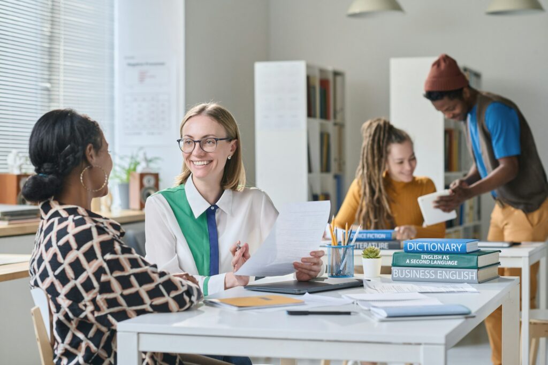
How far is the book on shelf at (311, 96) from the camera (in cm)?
539.5
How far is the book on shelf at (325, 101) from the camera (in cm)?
565.6
